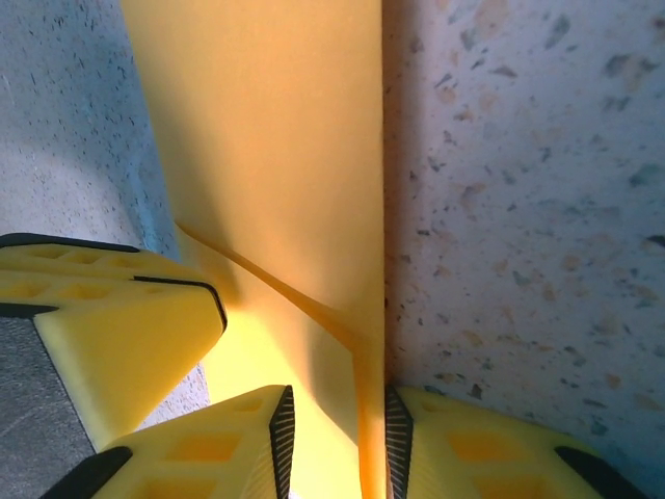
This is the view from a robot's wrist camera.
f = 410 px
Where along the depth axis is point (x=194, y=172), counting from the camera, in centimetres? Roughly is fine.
11 centimetres
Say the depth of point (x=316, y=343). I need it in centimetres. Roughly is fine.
10 centimetres
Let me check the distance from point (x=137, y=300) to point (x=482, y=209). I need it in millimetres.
76 millimetres
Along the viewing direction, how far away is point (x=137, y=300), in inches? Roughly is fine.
4 inches
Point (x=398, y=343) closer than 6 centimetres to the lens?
no
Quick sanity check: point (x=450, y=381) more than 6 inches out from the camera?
no
